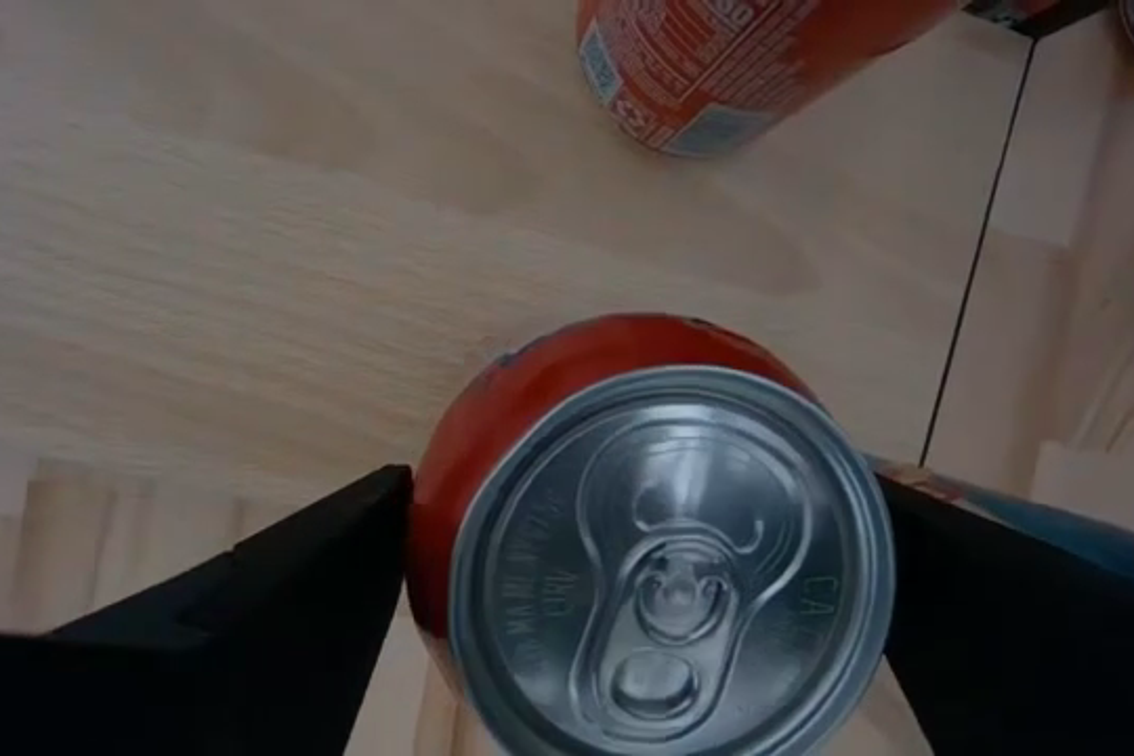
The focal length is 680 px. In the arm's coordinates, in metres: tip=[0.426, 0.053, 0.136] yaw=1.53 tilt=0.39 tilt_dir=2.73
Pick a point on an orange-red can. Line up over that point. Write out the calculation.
Orange-red can: at (660, 557)
Where the gripper would land: (632, 502)
Offset right in the picture ≈ -0.003 m
Offset up in the picture ≈ -0.002 m
Picture right, in the arm's axes = (cos(yaw), sin(yaw)) = (cos(1.53), sin(1.53)) = (0.041, 0.999)
Picture up, in the arm's axes = (-sin(yaw), cos(yaw)) = (-0.999, 0.041)
Move = offset right · picture right + offset up · picture up = -0.003 · (0.041, 0.999) + (-0.002) · (-0.999, 0.041) = (0.002, -0.003) m
Goal = tip + move = (0.426, 0.053) + (0.002, -0.003) = (0.428, 0.050) m
Length of the move = √(0.002² + (-0.003)²) = 0.004 m
Lined up to begin with (within 0.02 m)? 0.004 < 0.02, so yes
